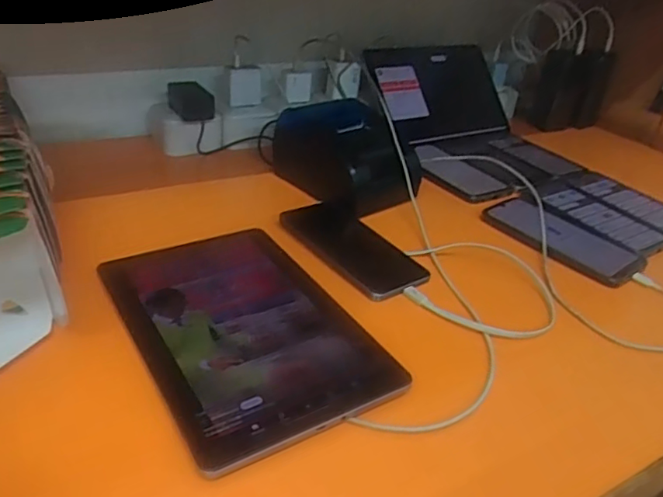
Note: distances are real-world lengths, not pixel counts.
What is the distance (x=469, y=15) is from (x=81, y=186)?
65.9 cm

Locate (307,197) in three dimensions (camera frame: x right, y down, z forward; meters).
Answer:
(-0.028, -0.059, 0.659)

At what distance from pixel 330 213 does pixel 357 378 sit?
0.890 feet

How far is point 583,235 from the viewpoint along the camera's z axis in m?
0.642

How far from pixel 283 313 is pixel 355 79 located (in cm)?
49.4

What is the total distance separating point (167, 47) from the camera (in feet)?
2.594

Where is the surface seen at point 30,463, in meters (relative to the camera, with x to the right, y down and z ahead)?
(-0.180, 0.129, 0.342)

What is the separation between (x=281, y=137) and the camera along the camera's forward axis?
27.07 inches

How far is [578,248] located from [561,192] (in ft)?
0.413

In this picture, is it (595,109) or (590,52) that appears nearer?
(590,52)

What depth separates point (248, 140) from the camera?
0.774 m

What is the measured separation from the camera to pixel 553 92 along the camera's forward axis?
0.969 m

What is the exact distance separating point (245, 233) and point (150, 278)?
0.111 meters

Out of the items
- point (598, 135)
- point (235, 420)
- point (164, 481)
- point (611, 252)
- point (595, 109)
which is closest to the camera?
point (164, 481)

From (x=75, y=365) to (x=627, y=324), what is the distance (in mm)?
531

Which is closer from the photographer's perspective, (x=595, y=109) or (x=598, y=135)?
(x=598, y=135)

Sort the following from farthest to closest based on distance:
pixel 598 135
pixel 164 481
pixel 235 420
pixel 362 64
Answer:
pixel 598 135 → pixel 362 64 → pixel 235 420 → pixel 164 481

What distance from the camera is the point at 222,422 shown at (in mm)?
373

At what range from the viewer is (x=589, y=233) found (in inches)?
25.29

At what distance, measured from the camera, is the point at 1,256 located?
18.86 inches

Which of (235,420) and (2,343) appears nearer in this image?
(235,420)

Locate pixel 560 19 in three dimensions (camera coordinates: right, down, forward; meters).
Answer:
(0.365, -0.365, 0.907)

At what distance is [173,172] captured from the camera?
79.5cm
